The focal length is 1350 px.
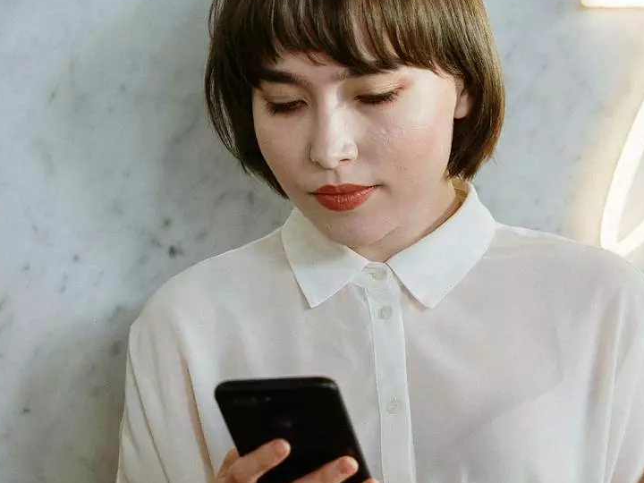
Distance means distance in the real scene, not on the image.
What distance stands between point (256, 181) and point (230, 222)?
0.19 ft

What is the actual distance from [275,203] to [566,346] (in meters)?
0.40

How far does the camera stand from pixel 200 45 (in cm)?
159

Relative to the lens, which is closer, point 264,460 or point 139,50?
point 264,460

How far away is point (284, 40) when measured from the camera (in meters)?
1.30

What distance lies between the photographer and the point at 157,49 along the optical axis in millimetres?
1570

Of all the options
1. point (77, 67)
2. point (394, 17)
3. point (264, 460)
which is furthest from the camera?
point (77, 67)

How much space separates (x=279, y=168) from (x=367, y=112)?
0.36ft

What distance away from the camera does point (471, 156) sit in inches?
58.9

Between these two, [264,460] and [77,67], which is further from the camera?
[77,67]

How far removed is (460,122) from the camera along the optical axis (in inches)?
57.3

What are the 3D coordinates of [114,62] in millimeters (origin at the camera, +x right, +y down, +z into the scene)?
(-243, -210, 1559)

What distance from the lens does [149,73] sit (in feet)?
5.15

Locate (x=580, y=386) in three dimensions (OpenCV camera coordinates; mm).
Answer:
(263, 149, 1404)

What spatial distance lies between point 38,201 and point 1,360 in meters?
0.19

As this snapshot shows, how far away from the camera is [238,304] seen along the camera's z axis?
4.76ft

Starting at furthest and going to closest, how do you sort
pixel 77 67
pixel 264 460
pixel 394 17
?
1. pixel 77 67
2. pixel 394 17
3. pixel 264 460

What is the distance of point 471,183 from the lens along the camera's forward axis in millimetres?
1534

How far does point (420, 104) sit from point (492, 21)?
34cm

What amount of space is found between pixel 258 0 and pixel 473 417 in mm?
472

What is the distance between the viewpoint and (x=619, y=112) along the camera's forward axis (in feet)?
5.33

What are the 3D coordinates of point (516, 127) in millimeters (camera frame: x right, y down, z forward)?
(228, -135, 1617)

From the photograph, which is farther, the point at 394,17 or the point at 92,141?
the point at 92,141
